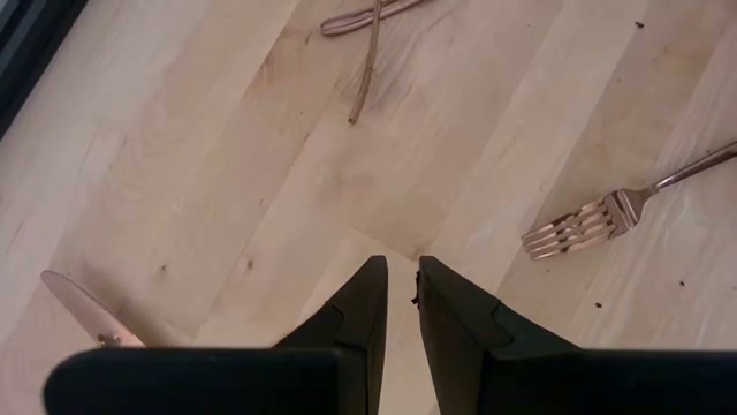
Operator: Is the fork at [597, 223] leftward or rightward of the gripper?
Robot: Confirmed: right.
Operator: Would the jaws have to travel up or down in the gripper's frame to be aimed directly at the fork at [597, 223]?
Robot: Go down.
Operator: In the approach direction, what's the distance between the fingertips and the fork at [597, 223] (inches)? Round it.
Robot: Looks like 4 in.
